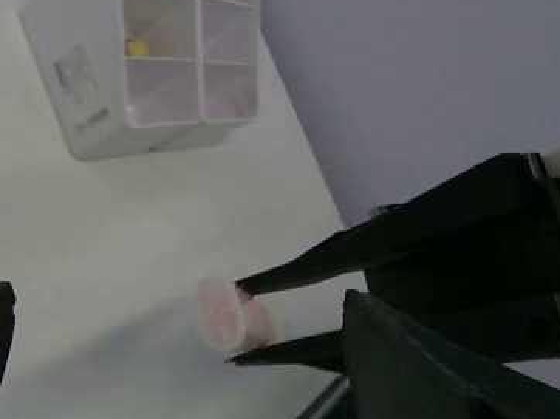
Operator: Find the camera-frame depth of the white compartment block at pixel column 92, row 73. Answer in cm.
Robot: 45.8 cm
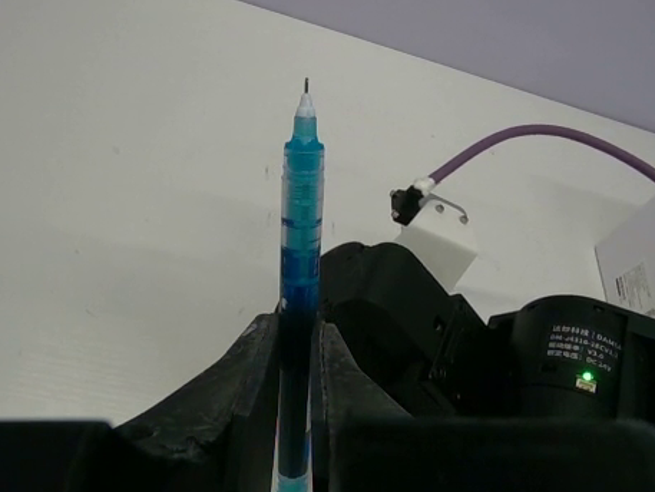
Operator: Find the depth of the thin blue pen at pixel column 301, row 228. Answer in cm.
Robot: 12.1 cm
